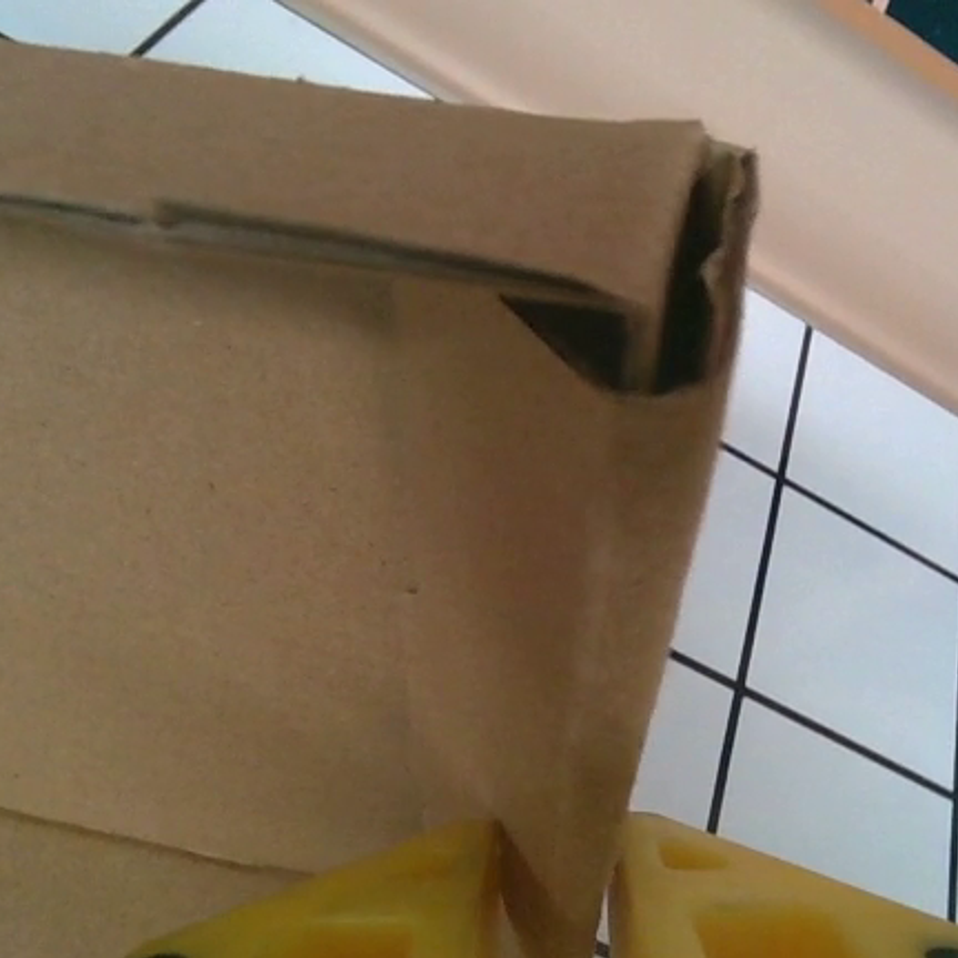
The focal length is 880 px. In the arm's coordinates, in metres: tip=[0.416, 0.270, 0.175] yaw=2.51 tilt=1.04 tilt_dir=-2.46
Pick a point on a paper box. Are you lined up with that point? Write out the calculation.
Paper box: at (222, 508)
Spot straight below the gripper: (551, 864)
Gap right in the image ≈ -0.039 m
Gap up in the image ≈ 0.042 m
Image right, in the arm's axes = (cos(yaw), sin(yaw)) = (cos(2.51), sin(2.51)) = (-0.807, 0.590)
Image up, in the arm's axes = (-sin(yaw), cos(yaw)) = (-0.590, -0.807)
Move = gap right * image right + gap up * image up = -0.039 * (-0.807, 0.590) + 0.042 * (-0.590, -0.807) = (0.007, -0.057) m
Target = tip + move = (0.416, 0.270) + (0.007, -0.057) = (0.423, 0.213) m
Length of the move = sqrt(0.007^2 + (-0.057)^2) = 0.057 m
Lined up (within 0.02 m)? 0.057 >= 0.02, so no
